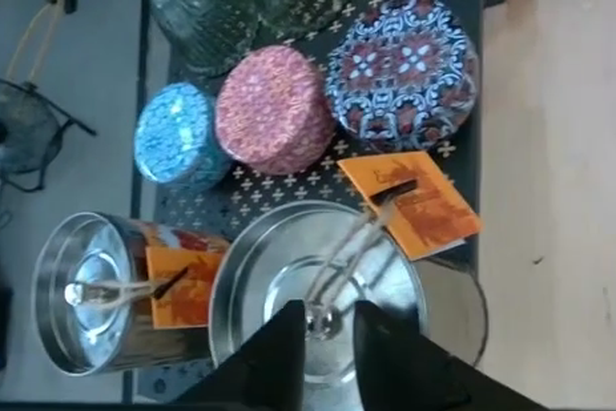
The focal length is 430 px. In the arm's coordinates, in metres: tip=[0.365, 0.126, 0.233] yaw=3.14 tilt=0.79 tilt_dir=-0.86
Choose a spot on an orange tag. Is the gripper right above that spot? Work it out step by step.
Orange tag: pixel (181, 310)
Spot straight below the gripper: (488, 330)
Error right in the image: about -0.098 m
Error up in the image: about 0.009 m
Image right, in the arm's axes = (cos(yaw), sin(yaw)) = (cos(3.14), sin(3.14)) = (-1.000, 0.002)
Image up, in the arm's axes = (-sin(yaw), cos(yaw)) = (-0.002, -1.000)
Move = error right * image right + error up * image up = -0.098 * (-1.000, 0.002) + 0.009 * (-0.002, -1.000) = (0.098, -0.009) m
Goal = tip + move = (0.365, 0.126) + (0.098, -0.009) = (0.463, 0.117) m
Length of the move = sqrt(0.098^2 + (-0.009)^2) = 0.098 m
Lined up (within 0.02 m)? 0.098 >= 0.02, so no
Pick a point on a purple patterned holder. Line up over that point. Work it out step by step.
Purple patterned holder: pixel (403, 65)
Spot straight below the gripper: (488, 330)
Error right in the image: about 0.008 m (measured in the arm's xy plane; from this camera angle, the point appears left of the landing spot)
Error up in the image: about 0.103 m
Image right, in the arm's axes = (cos(yaw), sin(yaw)) = (cos(3.14), sin(3.14)) = (-1.000, 0.002)
Image up, in the arm's axes = (-sin(yaw), cos(yaw)) = (-0.002, -1.000)
Move = error right * image right + error up * image up = 0.008 * (-1.000, 0.002) + 0.103 * (-0.002, -1.000) = (-0.008, -0.103) m
Goal = tip + move = (0.365, 0.126) + (-0.008, -0.103) = (0.357, 0.023) m
Length of the move = sqrt((-0.008)^2 + (-0.103)^2) = 0.103 m
Lined up to begin with (within 0.02 m)? 0.103 >= 0.02, so no
